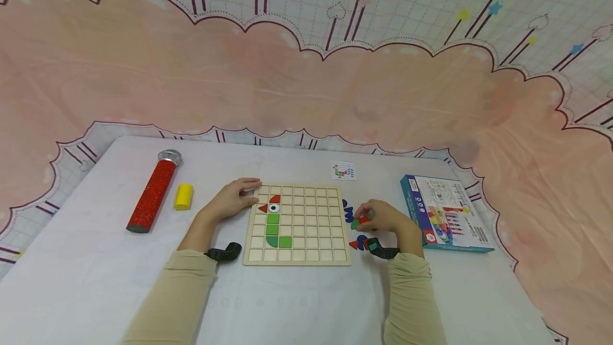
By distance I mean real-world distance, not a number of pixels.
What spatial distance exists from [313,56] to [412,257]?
46.1cm

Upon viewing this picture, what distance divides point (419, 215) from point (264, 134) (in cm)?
47.2

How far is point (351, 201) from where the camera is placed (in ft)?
1.97

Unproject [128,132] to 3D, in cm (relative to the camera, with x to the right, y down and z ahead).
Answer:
(-49.1, -11.9, 61.1)

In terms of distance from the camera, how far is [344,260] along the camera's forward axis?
0.49 metres

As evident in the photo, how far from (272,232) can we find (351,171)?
0.30 metres

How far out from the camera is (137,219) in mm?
452

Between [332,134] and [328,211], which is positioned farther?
[332,134]

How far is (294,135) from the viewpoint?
0.66 meters

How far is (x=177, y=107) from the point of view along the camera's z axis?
55.8 cm

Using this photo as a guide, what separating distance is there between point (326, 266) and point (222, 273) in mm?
206

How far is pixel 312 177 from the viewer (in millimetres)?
633

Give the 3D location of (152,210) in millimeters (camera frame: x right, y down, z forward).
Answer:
(-338, 89, 483)

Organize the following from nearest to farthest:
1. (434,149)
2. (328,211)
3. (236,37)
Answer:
(236,37) → (328,211) → (434,149)

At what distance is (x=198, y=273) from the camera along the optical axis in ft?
1.24

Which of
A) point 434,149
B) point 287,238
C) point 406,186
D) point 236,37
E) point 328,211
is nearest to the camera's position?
point 236,37

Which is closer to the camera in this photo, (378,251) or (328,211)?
(378,251)

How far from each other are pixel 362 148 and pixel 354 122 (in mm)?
124

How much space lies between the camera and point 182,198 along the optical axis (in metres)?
0.51

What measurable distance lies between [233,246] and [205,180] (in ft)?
0.72

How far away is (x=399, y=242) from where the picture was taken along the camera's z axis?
0.45 meters

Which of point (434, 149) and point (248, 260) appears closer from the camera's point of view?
point (248, 260)

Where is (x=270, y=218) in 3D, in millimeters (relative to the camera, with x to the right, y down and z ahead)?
(-97, 117, 526)
